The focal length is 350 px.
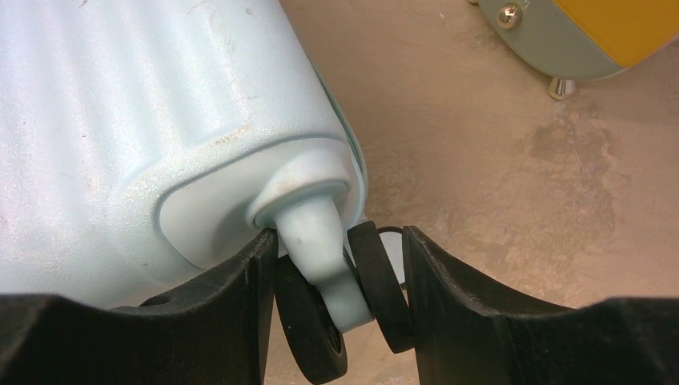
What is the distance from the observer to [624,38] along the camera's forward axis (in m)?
0.259

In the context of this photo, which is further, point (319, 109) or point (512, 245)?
point (512, 245)

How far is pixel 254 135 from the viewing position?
123 mm

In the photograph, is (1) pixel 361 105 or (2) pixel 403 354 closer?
(2) pixel 403 354

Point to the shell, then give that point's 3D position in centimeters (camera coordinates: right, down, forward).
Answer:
(120, 120), at (-8.6, -3.0, 13.2)

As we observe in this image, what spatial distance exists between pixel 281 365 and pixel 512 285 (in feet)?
0.747

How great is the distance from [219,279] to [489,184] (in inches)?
12.59

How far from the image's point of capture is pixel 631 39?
25.6 centimetres

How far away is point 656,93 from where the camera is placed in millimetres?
363

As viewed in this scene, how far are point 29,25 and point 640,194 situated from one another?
1.541 feet

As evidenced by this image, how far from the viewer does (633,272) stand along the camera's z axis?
317 millimetres

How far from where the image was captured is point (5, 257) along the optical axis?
121 mm

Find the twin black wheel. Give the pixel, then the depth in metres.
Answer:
[376,281], 0.126 metres

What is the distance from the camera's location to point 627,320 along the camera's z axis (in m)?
0.035

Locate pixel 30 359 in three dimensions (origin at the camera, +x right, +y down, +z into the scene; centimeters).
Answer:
(-3.1, 1.6, 3.4)

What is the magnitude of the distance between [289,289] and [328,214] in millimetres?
32

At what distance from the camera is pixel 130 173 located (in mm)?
123

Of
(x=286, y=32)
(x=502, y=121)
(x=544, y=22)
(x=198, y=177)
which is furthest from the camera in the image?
(x=502, y=121)

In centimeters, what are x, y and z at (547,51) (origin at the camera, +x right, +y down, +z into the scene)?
(19.2, -14.0, 32.9)
